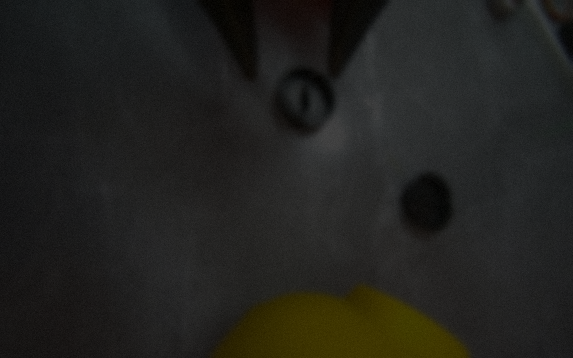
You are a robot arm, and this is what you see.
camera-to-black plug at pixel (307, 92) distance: 0.12 meters
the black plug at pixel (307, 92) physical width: 0.04 meters
